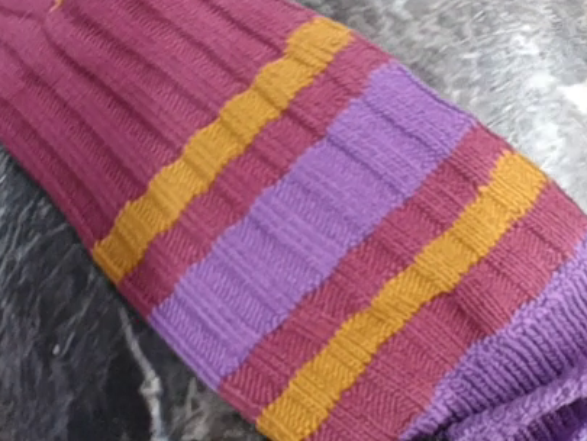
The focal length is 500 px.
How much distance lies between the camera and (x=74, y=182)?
109mm

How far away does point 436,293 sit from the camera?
95mm

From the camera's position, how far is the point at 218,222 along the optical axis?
10.3 cm

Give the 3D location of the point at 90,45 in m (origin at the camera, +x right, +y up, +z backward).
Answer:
(-0.051, 0.043, -0.112)

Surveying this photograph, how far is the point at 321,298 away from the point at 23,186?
82mm

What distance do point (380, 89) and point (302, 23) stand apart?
23 mm

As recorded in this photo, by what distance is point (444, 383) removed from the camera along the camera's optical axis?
0.093m

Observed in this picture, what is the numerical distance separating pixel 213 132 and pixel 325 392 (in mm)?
59

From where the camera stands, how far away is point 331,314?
0.098 m

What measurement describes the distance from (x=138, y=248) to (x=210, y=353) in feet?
0.090

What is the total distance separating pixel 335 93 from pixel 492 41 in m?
0.043

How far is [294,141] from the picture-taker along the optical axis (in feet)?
0.334

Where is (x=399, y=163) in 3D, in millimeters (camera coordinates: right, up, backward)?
(21, 11, -98)

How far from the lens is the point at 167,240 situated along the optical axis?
104 millimetres

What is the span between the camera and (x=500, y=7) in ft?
0.357

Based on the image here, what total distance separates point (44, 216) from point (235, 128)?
5.6 centimetres

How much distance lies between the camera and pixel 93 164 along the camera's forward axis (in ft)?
0.353

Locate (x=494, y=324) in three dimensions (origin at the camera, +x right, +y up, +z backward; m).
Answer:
(0.040, -0.021, -0.092)
